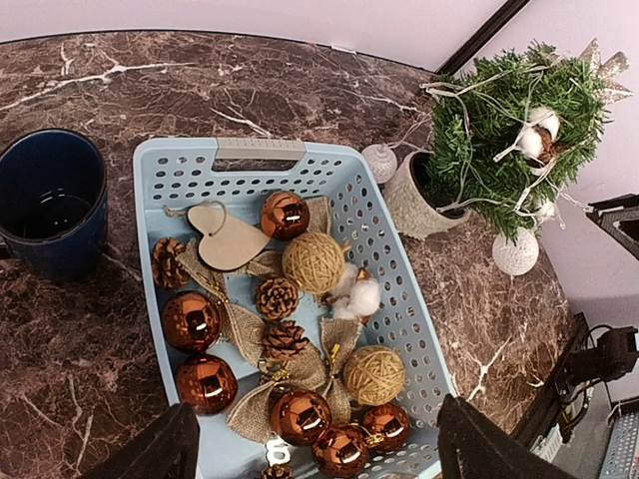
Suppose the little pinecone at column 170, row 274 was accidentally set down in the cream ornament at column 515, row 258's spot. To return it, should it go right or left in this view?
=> left
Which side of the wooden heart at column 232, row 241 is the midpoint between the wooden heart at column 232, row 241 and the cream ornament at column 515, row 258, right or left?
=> right
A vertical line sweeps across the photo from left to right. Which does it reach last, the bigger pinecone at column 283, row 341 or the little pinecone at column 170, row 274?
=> the bigger pinecone
